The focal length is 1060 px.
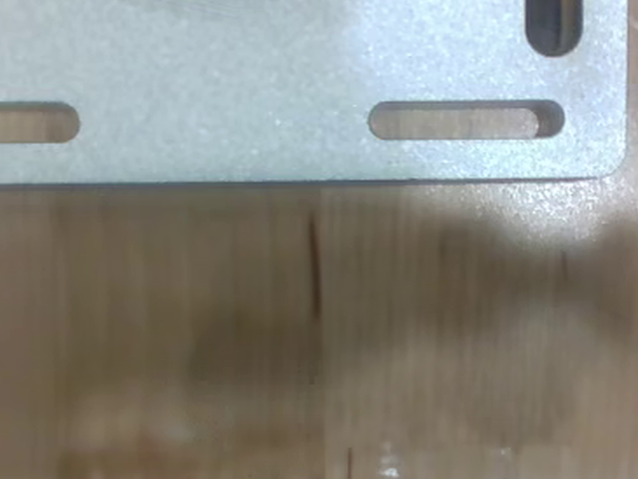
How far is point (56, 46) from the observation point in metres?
0.162

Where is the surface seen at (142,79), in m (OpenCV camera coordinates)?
(-0.026, -0.024, 0.162)

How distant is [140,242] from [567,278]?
67mm

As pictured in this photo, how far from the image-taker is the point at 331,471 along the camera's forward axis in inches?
6.61

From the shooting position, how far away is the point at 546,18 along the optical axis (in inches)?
6.39

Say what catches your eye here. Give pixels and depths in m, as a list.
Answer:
- slotted silver plate [226, 81]: 0.162 m

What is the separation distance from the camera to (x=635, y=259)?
16.6 cm

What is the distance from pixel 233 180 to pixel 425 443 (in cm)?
5.1

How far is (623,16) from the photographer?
0.161m

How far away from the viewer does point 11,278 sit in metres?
0.166

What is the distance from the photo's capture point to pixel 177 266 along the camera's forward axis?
166 millimetres

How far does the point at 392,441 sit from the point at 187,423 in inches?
1.28

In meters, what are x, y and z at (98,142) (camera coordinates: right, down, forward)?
(-0.033, -0.014, 0.162)

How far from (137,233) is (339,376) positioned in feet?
0.126

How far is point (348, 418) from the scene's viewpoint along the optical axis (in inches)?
6.60
